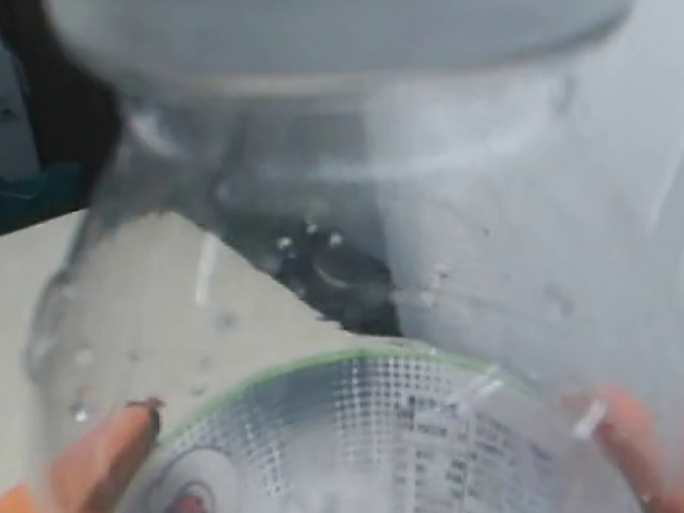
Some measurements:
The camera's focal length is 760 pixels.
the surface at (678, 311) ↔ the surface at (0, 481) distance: 46cm
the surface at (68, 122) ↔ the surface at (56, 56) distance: 14cm
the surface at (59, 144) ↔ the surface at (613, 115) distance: 142cm
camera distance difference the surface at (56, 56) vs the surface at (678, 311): 111cm
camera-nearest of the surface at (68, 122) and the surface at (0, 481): The surface at (0, 481)
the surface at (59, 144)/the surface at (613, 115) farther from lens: The surface at (59, 144)
